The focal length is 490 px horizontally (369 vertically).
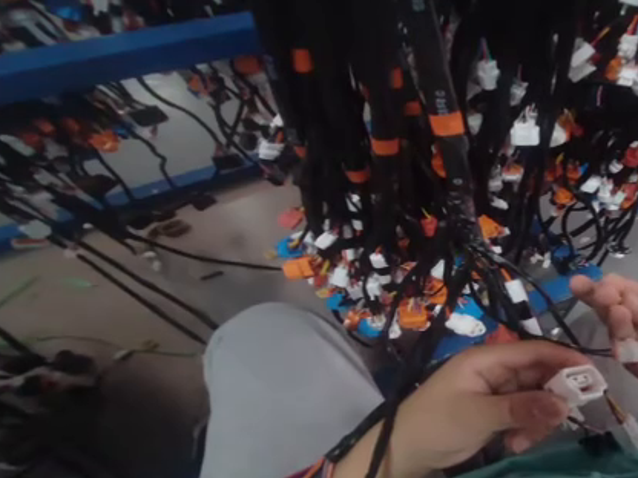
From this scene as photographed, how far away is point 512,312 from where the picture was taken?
323 mm

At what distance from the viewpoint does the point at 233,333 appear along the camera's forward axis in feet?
1.813

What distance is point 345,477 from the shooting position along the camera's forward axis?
25.6 cm

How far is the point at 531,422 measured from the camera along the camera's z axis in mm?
204

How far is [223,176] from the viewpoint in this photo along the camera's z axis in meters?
1.084

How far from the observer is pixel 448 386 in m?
0.236

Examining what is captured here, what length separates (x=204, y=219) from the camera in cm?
127.2

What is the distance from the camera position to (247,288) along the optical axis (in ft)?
4.035

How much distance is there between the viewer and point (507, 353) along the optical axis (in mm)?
227

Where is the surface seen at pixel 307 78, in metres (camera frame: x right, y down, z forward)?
(-0.004, -0.143, 0.353)
